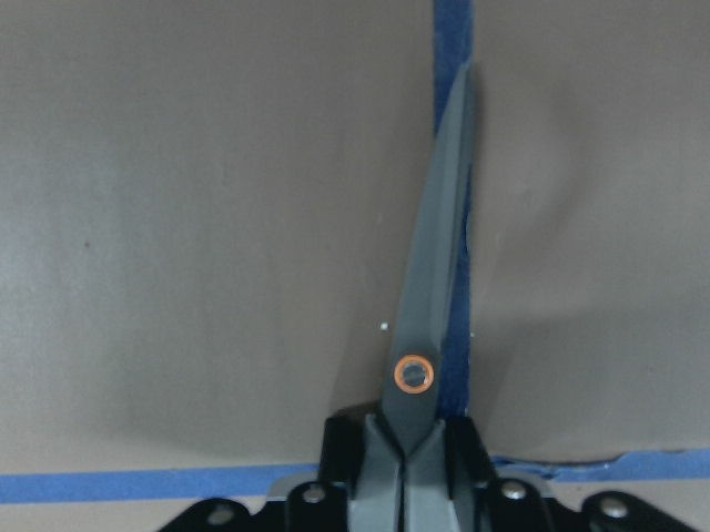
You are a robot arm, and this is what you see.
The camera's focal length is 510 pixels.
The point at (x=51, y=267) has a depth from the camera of 5.6 inches.
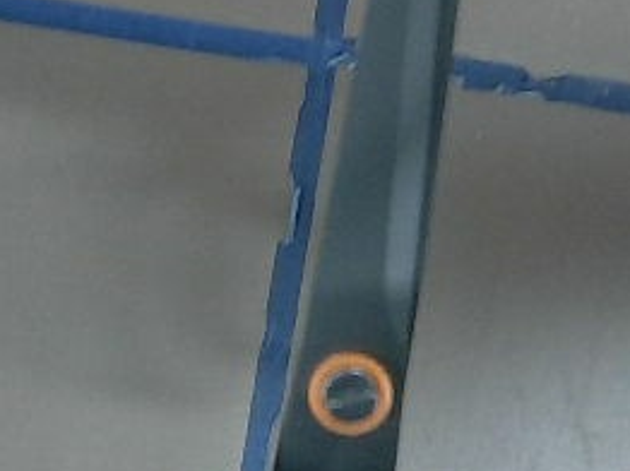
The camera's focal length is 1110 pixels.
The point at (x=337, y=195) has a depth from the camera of 5.9 inches.
